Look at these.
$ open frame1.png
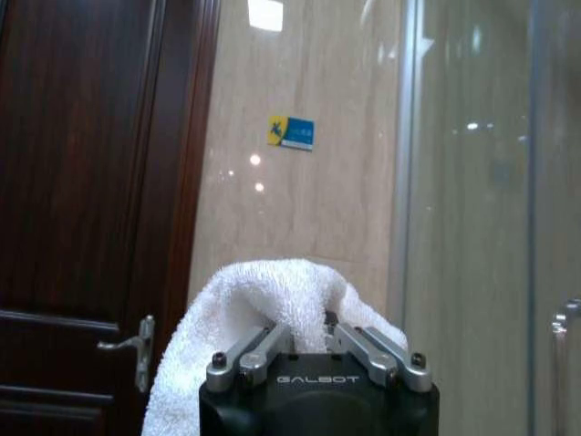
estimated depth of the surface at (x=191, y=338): 17.1 centimetres.
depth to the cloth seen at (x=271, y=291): 18.0 centimetres.
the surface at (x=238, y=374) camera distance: 13.3 centimetres.
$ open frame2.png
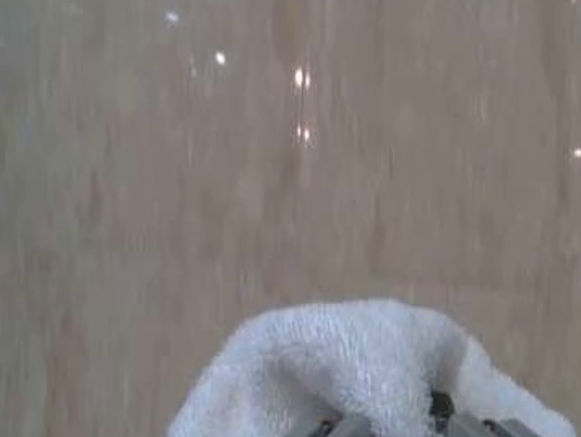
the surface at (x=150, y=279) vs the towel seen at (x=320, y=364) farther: The surface at (x=150, y=279).
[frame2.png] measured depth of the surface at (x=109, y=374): 38.6 centimetres.
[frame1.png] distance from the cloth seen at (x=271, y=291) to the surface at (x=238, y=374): 5.2 centimetres.
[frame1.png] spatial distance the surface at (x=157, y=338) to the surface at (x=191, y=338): 72.1 centimetres.
